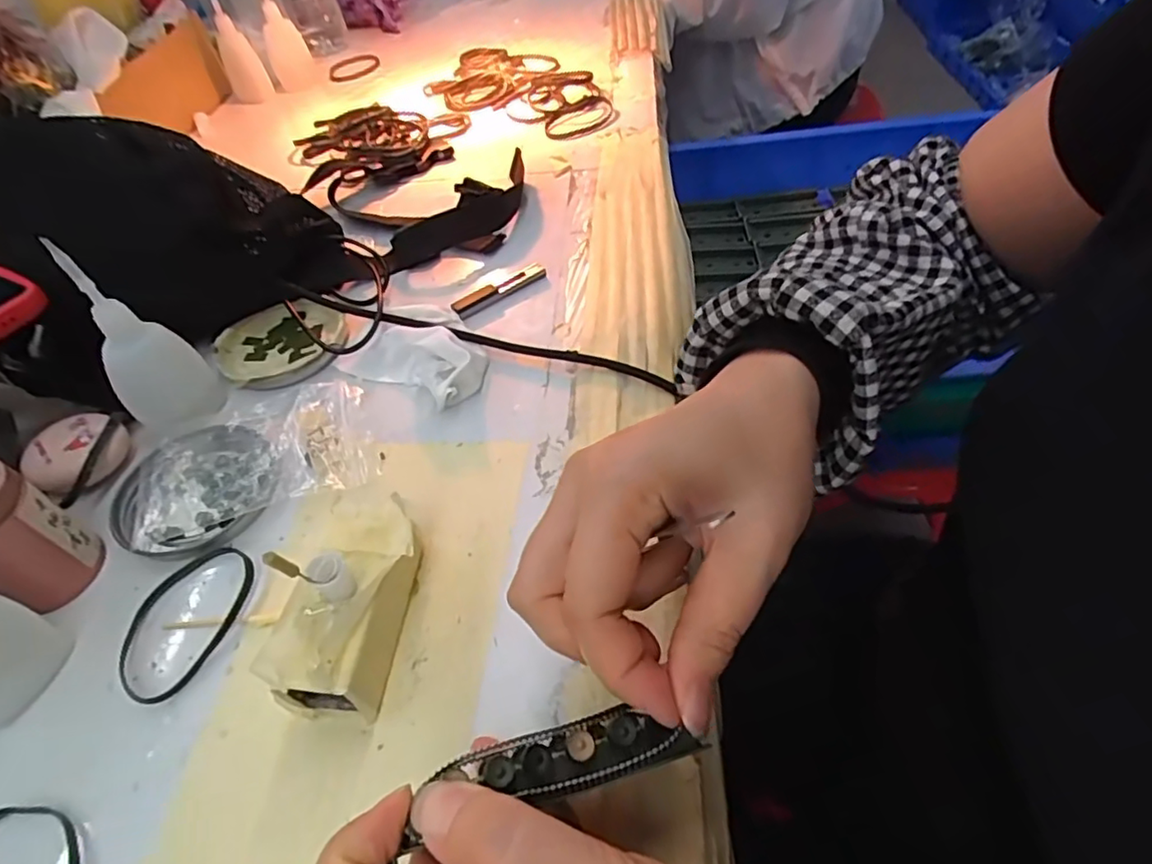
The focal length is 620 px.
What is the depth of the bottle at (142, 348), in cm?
31.8
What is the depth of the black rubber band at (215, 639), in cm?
27.6
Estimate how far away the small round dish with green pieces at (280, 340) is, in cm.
39.2
